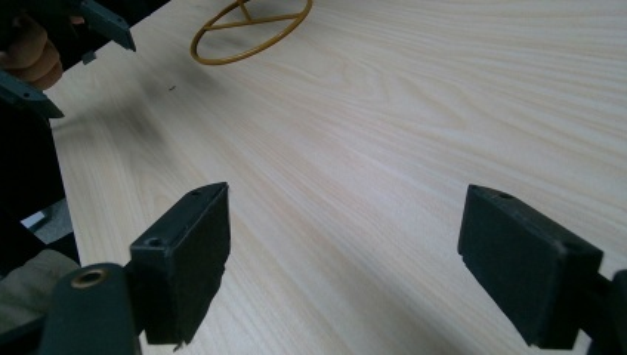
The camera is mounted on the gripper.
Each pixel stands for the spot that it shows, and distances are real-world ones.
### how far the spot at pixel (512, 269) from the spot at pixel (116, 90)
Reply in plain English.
Estimated: 46.8 cm.

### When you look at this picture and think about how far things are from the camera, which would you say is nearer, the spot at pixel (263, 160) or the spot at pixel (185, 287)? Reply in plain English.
That would be the spot at pixel (185, 287).

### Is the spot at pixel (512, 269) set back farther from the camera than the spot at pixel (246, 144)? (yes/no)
no

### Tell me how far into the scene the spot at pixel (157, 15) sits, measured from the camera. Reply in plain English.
It's about 55.0 cm away.

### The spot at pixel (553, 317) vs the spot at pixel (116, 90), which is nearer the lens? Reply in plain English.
Should be the spot at pixel (553, 317).

